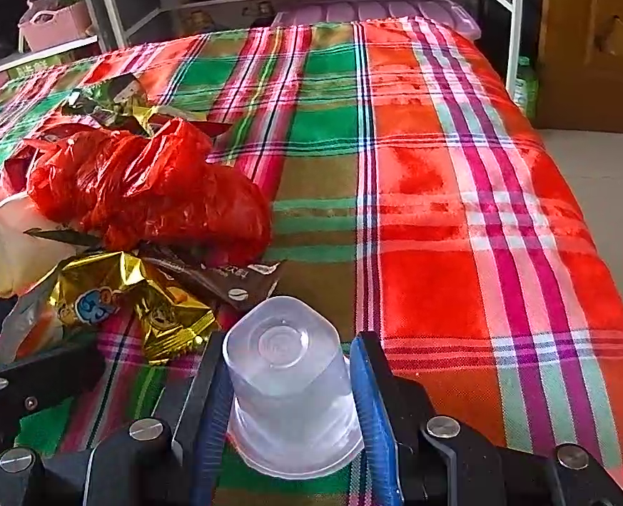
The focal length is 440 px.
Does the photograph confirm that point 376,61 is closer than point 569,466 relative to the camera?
No

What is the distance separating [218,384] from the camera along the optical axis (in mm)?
95

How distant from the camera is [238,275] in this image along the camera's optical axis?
6.90 inches

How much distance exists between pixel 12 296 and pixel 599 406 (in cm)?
23.8

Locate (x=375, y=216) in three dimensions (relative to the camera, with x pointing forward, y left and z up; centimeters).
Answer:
(20.2, -2.9, 1.7)

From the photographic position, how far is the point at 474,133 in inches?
9.58

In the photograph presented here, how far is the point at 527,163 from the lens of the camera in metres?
0.22

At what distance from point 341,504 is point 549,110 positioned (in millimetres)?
1289

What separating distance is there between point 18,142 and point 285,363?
14.32 inches

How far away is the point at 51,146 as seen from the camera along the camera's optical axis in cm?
17.5

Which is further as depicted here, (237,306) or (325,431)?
(237,306)

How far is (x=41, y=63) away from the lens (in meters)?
1.01

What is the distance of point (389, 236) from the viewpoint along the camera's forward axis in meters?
0.19

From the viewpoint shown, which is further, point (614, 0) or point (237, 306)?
point (614, 0)

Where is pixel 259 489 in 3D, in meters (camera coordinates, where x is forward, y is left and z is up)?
(0.122, 0.015, -0.073)

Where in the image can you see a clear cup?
(292, 385)

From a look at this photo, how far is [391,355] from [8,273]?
157 mm

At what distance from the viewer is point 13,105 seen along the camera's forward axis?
15.68 inches
